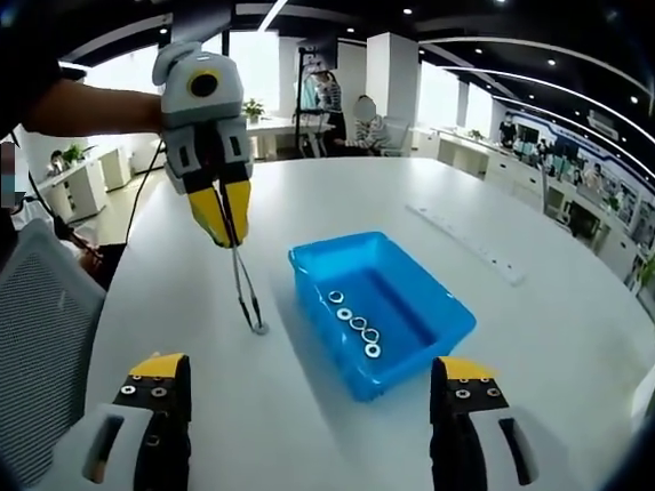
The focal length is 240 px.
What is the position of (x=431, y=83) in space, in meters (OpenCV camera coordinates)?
(2.234, -3.399, 3.907)

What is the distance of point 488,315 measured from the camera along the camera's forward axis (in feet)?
0.82

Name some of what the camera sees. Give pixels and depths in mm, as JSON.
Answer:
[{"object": "container", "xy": [417, 332], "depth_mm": 228}]

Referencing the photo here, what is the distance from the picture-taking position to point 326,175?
67.4 cm

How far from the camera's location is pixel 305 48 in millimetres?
1484

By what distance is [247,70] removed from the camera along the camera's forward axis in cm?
301.3

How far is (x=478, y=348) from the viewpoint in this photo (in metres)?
0.21

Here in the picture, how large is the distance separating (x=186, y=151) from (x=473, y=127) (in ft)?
21.32

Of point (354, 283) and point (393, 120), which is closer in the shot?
point (354, 283)

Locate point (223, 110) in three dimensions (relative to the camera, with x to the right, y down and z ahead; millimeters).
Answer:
(-92, -124, 179)

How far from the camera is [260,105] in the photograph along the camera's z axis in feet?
8.94

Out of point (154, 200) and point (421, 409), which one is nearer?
point (421, 409)

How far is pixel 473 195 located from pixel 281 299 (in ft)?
2.25

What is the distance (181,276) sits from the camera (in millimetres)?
277

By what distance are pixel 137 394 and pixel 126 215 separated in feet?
9.64

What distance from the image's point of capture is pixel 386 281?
28.8 centimetres

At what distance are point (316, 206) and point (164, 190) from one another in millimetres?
456

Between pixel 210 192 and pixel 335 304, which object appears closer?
pixel 210 192
